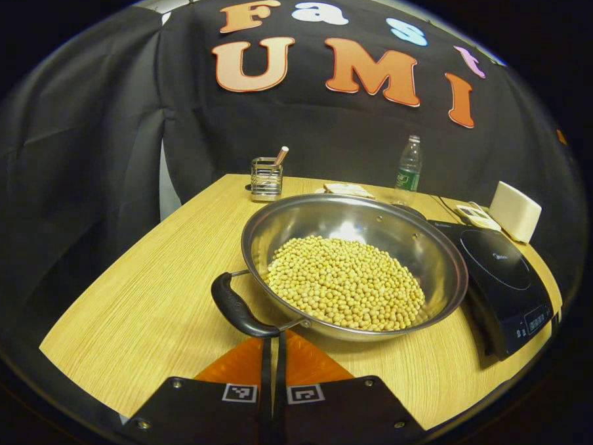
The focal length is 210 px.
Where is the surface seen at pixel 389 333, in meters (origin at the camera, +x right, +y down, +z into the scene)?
(0.072, 0.090, 0.123)

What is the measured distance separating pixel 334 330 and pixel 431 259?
0.229 m

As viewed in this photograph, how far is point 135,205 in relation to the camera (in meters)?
0.642

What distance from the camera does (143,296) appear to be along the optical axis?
204mm

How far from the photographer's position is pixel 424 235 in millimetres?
300

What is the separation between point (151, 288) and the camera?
0.724ft

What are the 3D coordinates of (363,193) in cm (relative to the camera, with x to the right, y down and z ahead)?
(17.1, -8.2, 50.7)

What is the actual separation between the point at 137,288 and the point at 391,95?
911 mm

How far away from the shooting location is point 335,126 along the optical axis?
66.8 centimetres

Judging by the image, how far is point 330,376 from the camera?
0.078 metres

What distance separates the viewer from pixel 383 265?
0.294 meters

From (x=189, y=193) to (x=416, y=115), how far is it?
1.033m

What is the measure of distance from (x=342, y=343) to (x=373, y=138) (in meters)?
0.721

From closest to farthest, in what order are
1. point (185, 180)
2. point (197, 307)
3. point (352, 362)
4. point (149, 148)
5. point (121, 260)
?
point (352, 362)
point (197, 307)
point (121, 260)
point (149, 148)
point (185, 180)

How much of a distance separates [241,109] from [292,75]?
0.247 m

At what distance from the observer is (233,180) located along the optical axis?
667 millimetres

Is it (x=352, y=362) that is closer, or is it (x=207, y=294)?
(x=352, y=362)

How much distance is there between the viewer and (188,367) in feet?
0.439

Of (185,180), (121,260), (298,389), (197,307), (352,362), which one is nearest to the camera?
(298,389)

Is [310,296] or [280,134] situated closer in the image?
[310,296]

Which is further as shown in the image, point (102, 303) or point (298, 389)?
point (102, 303)

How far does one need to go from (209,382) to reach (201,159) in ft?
3.166

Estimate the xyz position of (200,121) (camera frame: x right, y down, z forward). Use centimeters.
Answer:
(-39.3, -50.1, 73.5)
